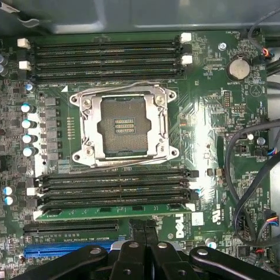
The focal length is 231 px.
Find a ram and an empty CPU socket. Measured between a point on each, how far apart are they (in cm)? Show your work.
Ram: at (115, 210), depth: about 20.8 cm
Empty CPU socket: at (123, 125), depth: about 22.1 cm
Difference in the image plane: about 7.8 cm
Depth difference = 22.1 - 20.8 = 1.3 cm
Distance = sqrt(difference in the image plane^2 + depth difference^2) = sqrt(7.8^2 + 1.3^2) = 7.9 cm
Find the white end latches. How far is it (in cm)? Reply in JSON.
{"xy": [31, 191], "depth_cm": 20.4}
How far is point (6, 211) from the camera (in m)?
0.223
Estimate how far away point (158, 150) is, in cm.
22.0
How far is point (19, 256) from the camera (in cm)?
22.3
